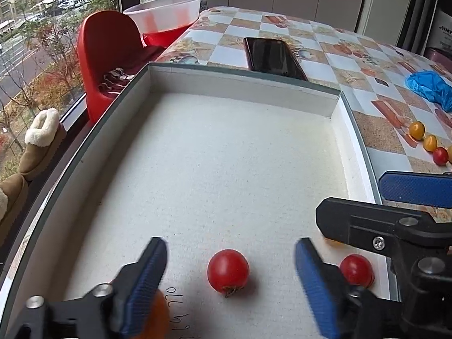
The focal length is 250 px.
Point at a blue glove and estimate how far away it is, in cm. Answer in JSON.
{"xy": [425, 83], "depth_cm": 33.1}
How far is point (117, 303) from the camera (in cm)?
6.7
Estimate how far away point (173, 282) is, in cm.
13.4
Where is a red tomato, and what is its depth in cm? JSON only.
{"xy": [229, 268], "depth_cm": 11.8}
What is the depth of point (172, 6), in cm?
81.8
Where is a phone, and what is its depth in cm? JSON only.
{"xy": [269, 56], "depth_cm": 33.3}
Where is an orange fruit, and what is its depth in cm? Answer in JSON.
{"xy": [155, 328], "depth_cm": 9.1}
